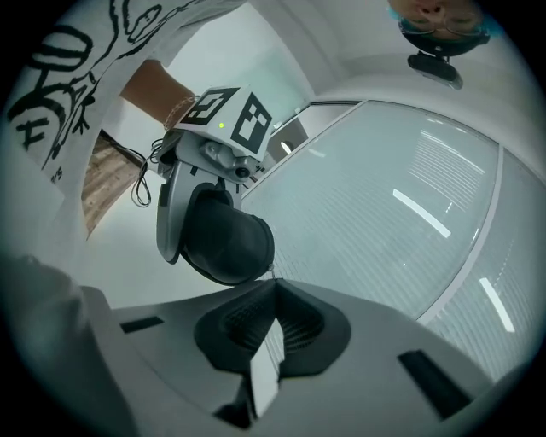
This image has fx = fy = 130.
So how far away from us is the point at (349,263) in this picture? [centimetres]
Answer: The point at (349,263) sits about 41.5 centimetres away.
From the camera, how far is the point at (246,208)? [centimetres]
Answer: It's 95.4 centimetres away.
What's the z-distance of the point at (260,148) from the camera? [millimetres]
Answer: I'd estimate 150 millimetres.
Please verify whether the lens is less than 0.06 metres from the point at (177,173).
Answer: No
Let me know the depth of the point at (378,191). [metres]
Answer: It's about 0.462 metres away.
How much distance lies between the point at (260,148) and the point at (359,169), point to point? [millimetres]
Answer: Estimated: 632 millimetres.
